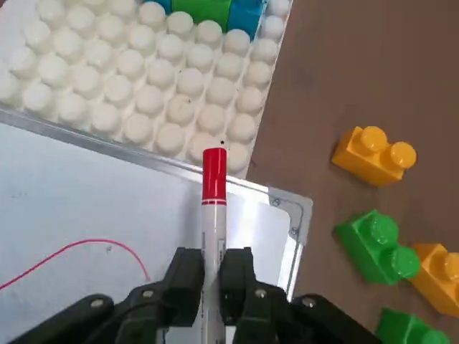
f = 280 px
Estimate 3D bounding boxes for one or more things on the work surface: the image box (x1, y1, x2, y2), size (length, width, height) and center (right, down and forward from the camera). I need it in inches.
1. orange toy block: [332, 126, 417, 186]; [2.6, 1.2, 2.2]; [5.6, -0.6, 11.1] in

